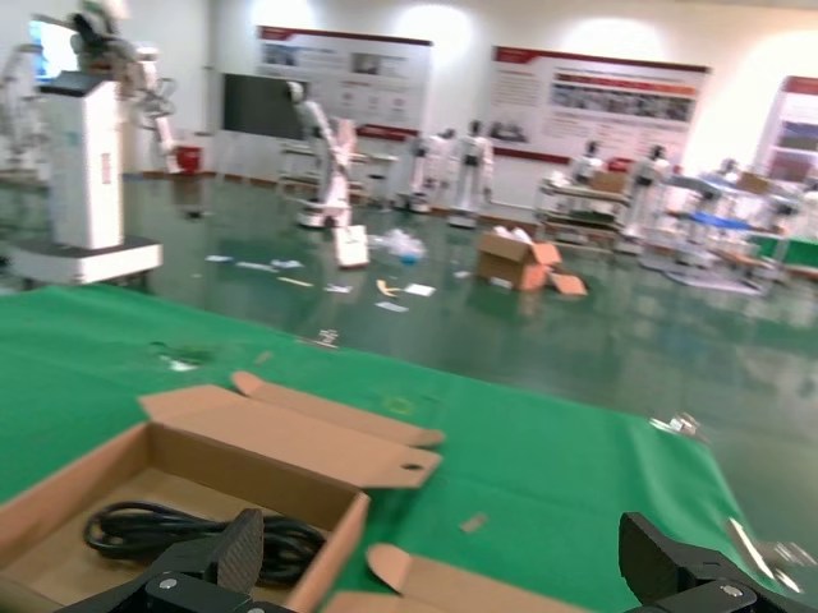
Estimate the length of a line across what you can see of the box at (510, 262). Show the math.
Actual size ~ 62.5 cm
Edge pixels: (478, 257), (547, 269)
Size in pixels = sqrt((547 - 478)**2 + (269 - 257)**2) = 70 px
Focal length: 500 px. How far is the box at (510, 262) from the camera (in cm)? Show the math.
Distance = focal length * actual size / size in pixels = 500 * 62.5 / 70 = 446.4 cm
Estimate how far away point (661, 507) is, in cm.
57.3
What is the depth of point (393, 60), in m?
6.25
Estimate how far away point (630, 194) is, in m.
6.04
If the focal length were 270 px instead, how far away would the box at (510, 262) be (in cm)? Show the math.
Distance = focal length * actual size / size in pixels = 270 * 62.5 / 70 = 241.1 cm
